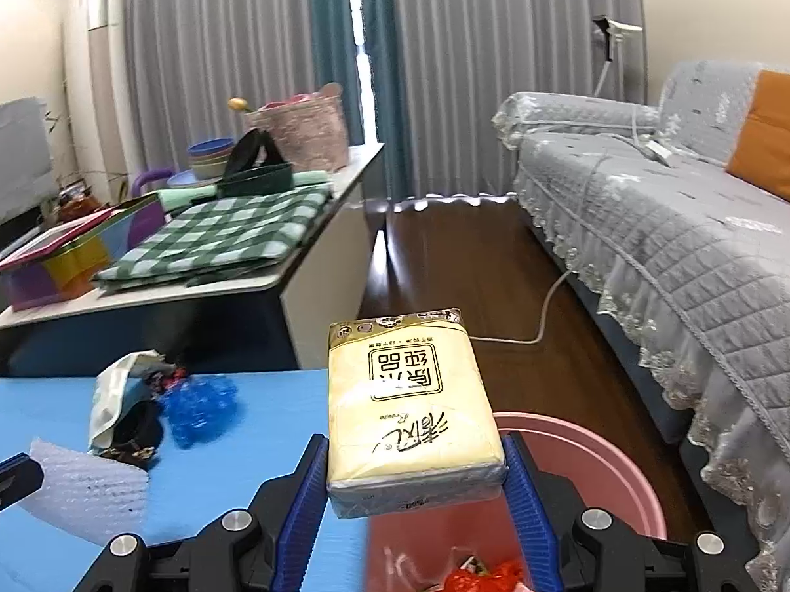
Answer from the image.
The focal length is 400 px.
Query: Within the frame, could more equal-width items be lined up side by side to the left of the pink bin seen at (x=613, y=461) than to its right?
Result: Yes
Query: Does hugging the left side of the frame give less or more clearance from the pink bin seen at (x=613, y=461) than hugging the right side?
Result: More
